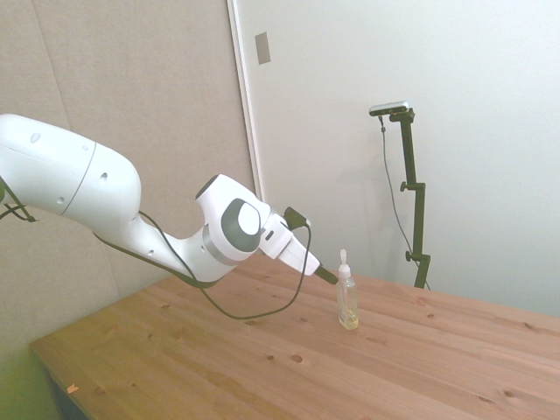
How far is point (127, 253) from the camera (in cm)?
55.2
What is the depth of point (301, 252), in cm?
65.3
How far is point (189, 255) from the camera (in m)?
0.613
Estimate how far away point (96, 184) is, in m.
0.428
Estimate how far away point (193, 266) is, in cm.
60.8
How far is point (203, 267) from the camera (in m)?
0.604
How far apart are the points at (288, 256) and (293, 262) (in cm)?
1.4
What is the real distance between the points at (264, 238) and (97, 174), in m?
0.330
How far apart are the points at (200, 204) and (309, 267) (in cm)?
23.7
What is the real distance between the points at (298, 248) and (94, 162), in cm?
37.1
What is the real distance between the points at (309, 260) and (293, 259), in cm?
3.1
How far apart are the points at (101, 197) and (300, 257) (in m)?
0.359
